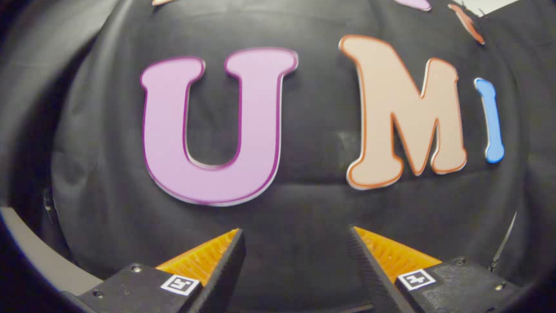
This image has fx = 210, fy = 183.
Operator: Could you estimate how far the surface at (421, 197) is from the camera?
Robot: 32.5 centimeters
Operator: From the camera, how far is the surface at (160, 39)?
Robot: 34.3 centimeters
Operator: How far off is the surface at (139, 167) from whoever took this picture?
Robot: 33.4 centimeters
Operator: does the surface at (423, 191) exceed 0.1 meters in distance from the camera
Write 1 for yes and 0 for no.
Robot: 1
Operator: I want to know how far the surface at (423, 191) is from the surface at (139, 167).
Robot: 53.4 centimeters
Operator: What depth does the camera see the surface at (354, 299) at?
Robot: 31.4 centimeters
